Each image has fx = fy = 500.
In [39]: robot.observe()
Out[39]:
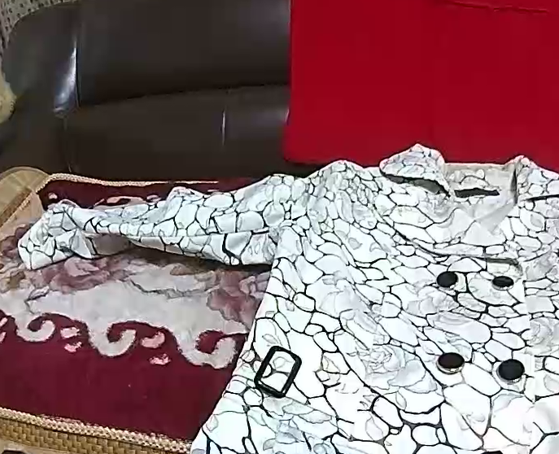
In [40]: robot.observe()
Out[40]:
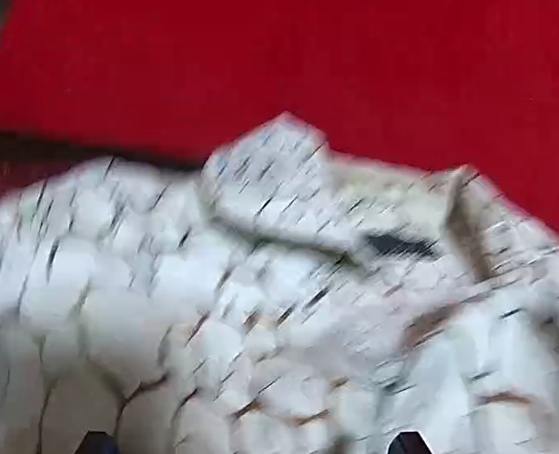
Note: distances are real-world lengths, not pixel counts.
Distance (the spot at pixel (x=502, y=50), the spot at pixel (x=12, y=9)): 0.474 m.
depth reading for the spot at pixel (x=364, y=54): 0.440 m.
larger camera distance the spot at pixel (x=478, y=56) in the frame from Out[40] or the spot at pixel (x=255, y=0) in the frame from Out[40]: The spot at pixel (x=478, y=56) in the frame from Out[40].
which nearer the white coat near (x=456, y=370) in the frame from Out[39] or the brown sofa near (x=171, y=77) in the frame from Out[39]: The white coat.
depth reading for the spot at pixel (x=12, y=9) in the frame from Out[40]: 0.343 m.
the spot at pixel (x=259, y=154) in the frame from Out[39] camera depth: 0.844 m.
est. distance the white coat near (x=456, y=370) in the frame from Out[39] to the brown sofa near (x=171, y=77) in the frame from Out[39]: 0.759 m.
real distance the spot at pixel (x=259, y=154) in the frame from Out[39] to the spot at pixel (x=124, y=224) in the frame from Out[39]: 0.332 m.
